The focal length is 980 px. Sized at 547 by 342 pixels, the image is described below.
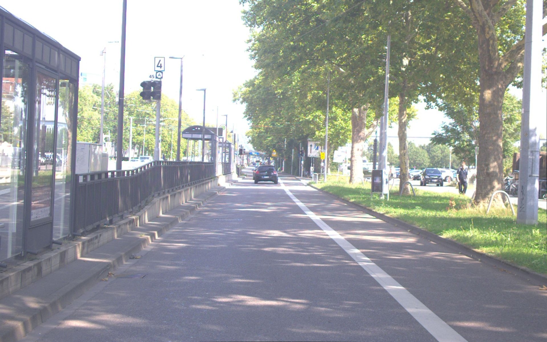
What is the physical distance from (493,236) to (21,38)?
10.2 meters

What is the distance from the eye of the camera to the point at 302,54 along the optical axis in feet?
152

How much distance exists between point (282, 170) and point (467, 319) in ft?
208

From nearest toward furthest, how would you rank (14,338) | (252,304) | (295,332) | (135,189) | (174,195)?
(14,338), (295,332), (252,304), (135,189), (174,195)

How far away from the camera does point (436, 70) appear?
40805mm

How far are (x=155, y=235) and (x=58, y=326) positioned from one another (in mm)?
9132

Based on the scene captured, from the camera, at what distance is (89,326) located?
28.2 ft

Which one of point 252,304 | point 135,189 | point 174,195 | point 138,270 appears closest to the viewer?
point 252,304

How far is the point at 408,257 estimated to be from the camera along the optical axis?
15258mm

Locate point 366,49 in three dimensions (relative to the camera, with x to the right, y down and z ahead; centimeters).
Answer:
(384, -477, 3974)

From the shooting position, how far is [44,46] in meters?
11.2

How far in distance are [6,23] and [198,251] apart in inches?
276

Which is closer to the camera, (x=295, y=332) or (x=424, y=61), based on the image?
(x=295, y=332)

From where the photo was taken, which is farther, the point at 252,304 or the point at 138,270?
the point at 138,270

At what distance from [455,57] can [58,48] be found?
99.5 ft

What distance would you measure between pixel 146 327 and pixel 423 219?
48.7 feet

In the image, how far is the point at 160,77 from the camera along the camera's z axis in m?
27.6

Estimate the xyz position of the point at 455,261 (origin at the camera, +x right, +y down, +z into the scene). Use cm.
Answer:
(278, 140, 1475)

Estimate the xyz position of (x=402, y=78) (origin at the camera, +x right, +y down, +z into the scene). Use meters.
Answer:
(6.07, -4.11, 45.19)

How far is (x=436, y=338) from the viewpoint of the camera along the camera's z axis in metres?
8.24

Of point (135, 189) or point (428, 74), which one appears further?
point (428, 74)

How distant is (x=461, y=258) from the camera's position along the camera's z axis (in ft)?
50.1

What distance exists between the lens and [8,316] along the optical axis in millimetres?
8348
